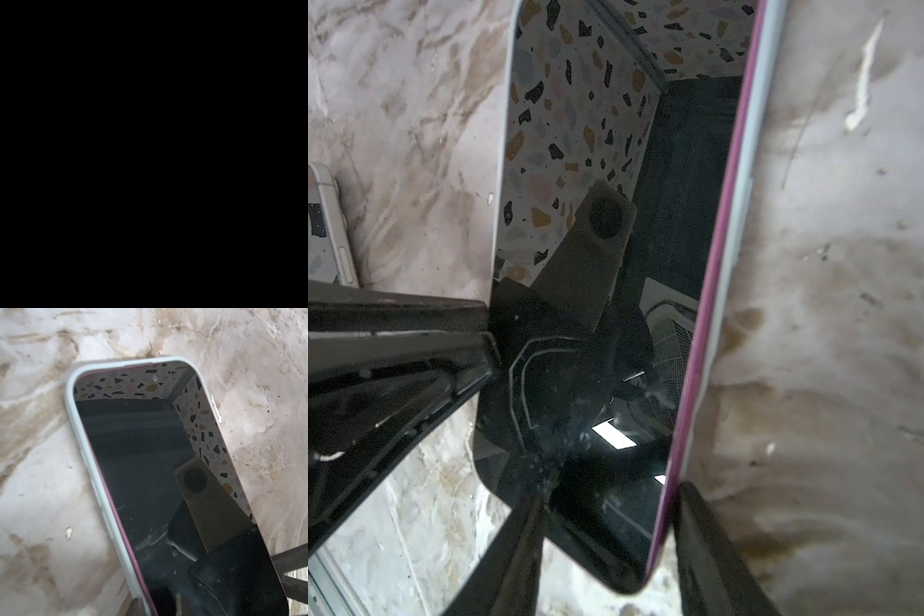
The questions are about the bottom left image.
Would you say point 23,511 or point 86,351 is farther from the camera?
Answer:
point 86,351
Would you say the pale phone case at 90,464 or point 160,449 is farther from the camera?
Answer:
point 160,449
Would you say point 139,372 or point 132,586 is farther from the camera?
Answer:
point 139,372
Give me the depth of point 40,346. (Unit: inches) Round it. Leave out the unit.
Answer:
4
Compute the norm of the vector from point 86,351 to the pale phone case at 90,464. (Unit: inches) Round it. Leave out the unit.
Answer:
2
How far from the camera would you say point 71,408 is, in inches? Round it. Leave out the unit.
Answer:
4
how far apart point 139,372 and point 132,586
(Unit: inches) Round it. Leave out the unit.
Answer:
4
